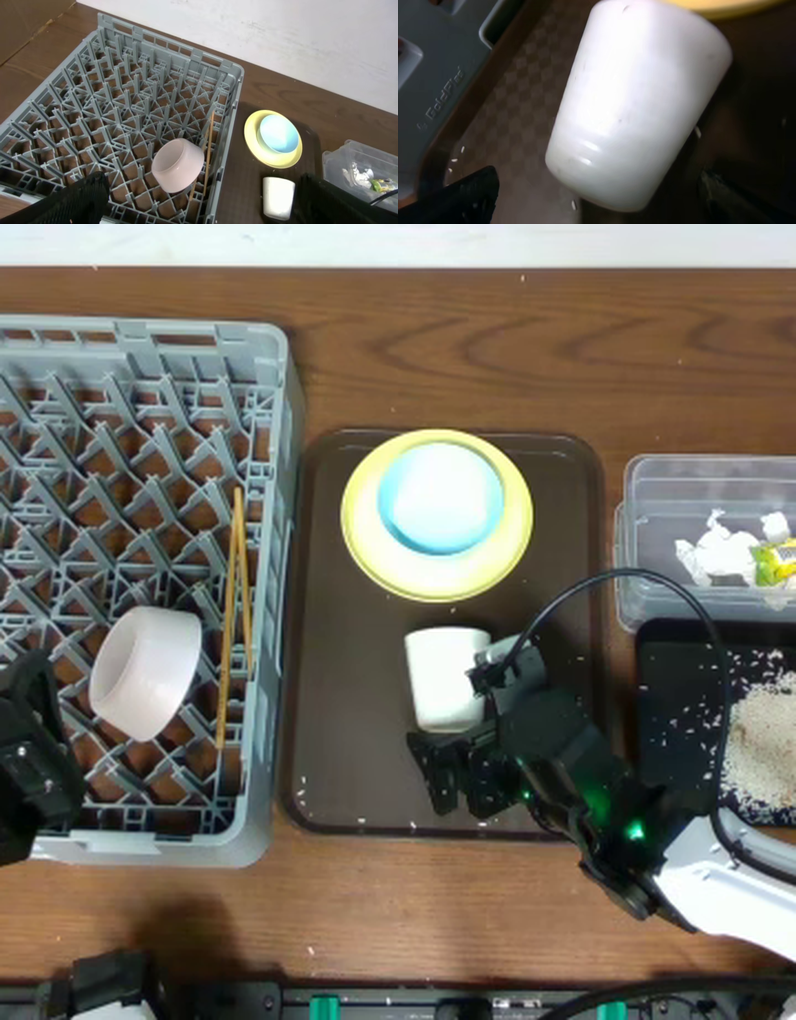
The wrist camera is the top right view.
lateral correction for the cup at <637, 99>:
right: 17 millimeters
